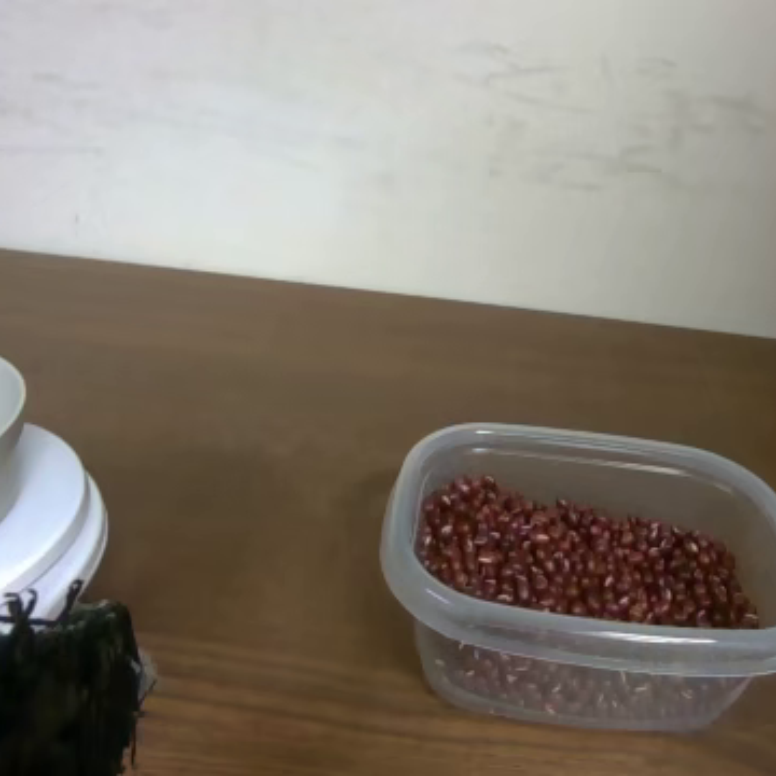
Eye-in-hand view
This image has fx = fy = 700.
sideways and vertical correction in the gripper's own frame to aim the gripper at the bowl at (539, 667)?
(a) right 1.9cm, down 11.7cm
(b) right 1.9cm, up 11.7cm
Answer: a
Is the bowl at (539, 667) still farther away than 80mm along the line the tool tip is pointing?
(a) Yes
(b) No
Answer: a
